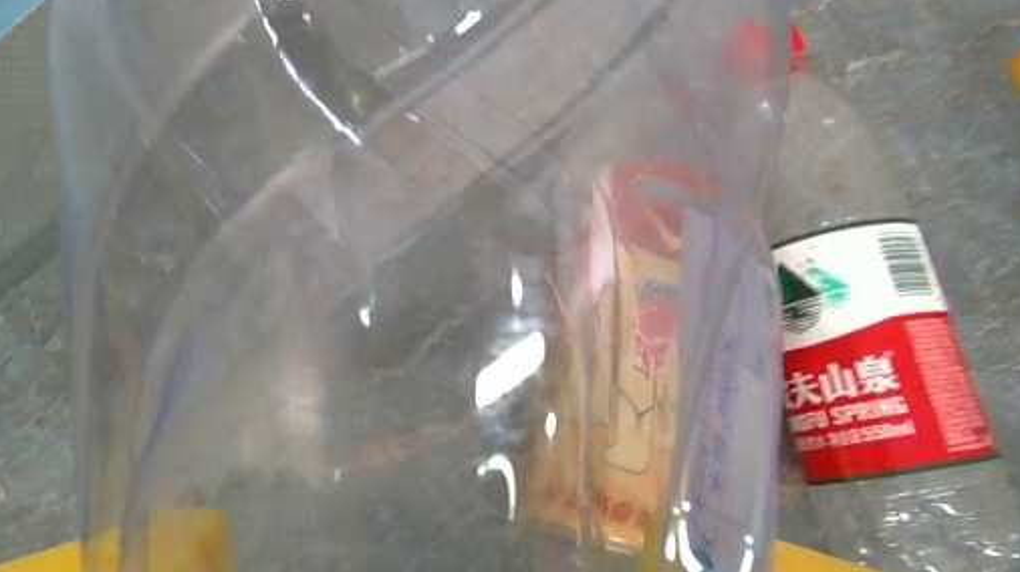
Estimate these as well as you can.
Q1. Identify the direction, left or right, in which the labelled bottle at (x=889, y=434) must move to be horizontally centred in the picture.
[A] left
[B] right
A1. A

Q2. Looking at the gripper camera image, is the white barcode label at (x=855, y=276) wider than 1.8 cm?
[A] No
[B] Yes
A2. B

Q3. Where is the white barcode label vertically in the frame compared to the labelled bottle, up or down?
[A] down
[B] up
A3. B

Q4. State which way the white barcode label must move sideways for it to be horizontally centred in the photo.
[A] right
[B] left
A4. B

